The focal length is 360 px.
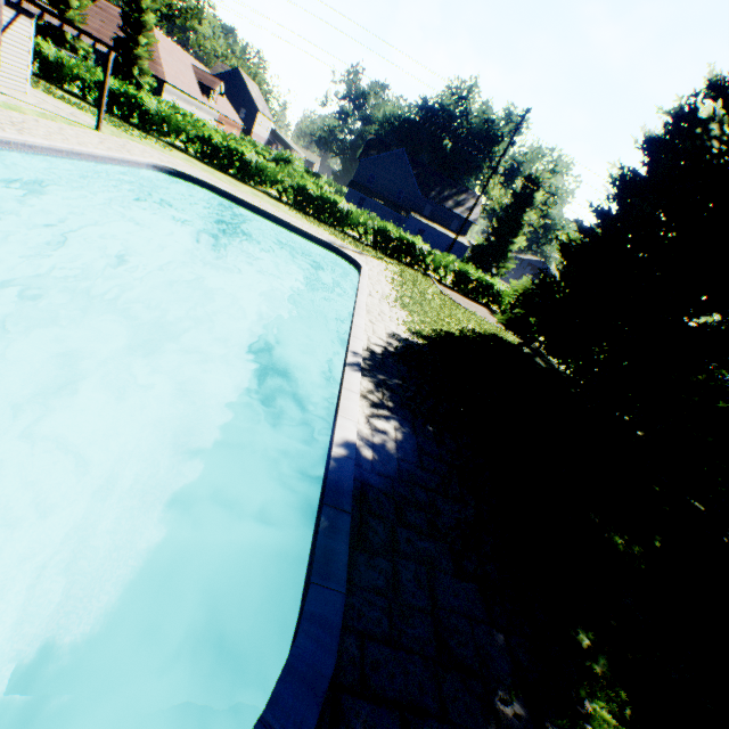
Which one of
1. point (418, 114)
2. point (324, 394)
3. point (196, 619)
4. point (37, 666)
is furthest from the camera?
point (418, 114)

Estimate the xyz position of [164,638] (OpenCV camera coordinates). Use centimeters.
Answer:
(-214, 294, 391)

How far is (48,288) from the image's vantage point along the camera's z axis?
8805 millimetres

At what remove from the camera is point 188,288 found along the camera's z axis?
12.9 metres

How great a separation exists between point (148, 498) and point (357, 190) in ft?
179

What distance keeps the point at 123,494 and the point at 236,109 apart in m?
79.7

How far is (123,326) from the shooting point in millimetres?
8867

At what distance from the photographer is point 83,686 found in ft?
10.9

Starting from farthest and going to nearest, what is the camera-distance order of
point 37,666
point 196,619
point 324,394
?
1. point 324,394
2. point 196,619
3. point 37,666

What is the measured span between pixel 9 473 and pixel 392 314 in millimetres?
9427

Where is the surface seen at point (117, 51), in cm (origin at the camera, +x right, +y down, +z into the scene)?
(-986, -1250, 1457)

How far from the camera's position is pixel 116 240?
13812mm

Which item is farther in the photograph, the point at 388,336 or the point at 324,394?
the point at 388,336

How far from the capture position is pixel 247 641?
4234 mm

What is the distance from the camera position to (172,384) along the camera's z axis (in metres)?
7.77

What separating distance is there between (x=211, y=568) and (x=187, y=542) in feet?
1.63

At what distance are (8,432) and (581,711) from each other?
741 centimetres

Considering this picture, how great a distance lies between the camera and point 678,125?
43.6ft

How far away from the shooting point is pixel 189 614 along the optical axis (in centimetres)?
421

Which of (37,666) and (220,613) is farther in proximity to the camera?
(220,613)

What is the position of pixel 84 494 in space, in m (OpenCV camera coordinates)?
(-3.73, 1.74, 4.86)

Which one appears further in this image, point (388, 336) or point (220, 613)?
point (388, 336)

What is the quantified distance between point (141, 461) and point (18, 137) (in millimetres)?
10021
